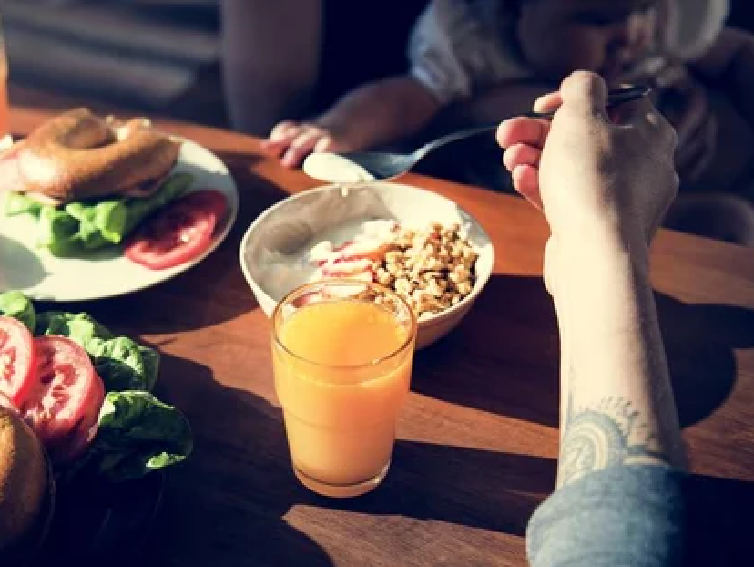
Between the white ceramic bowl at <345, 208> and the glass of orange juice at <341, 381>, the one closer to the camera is the glass of orange juice.
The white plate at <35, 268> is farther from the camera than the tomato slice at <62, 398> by 15 cm.
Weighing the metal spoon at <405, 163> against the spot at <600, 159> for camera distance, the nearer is the spot at <600, 159>.
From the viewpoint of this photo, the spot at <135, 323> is 79 cm away.
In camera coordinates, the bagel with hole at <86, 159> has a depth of 84 cm.
